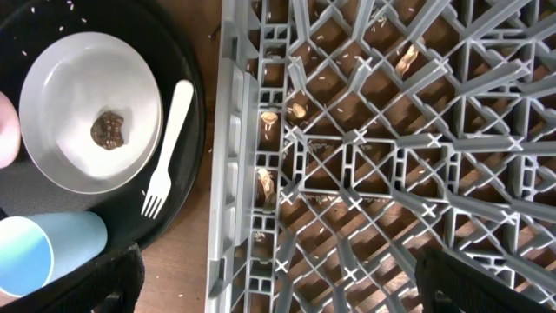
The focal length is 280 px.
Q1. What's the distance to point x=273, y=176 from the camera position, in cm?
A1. Approximately 30.4cm

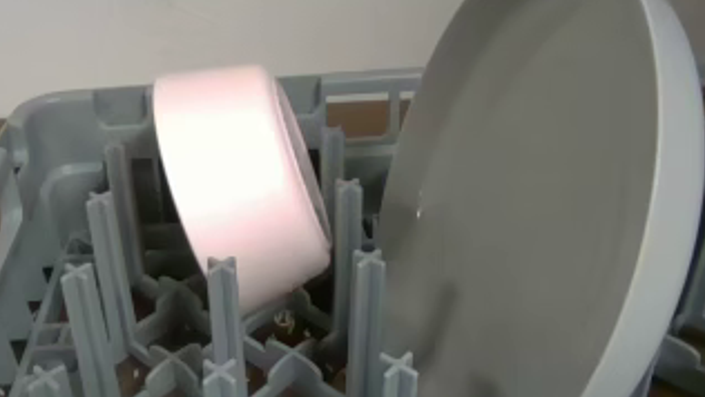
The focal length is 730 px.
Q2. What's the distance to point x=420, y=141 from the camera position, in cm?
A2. Approximately 34.4cm

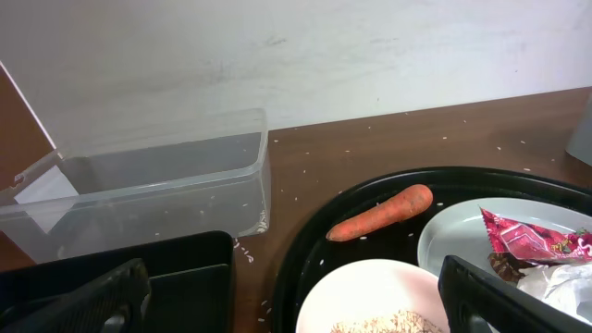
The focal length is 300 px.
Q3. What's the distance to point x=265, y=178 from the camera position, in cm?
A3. Approximately 35.8cm

